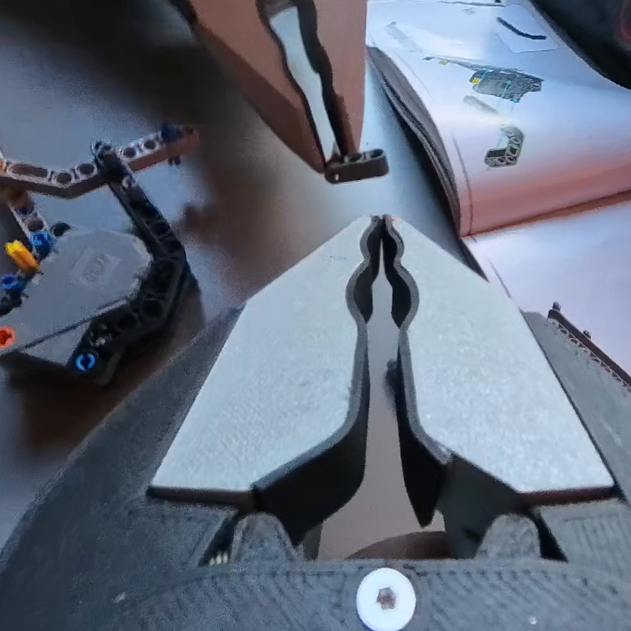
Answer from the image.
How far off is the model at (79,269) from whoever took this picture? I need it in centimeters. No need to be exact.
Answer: 17 cm or so.
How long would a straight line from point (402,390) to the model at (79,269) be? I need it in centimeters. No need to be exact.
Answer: Close to 12 cm.
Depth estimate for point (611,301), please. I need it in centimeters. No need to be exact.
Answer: Maybe 19 cm.
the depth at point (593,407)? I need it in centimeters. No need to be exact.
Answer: Estimated at 7 cm.
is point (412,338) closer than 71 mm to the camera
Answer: No.
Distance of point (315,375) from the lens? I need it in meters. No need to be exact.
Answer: About 0.08 m from the camera.
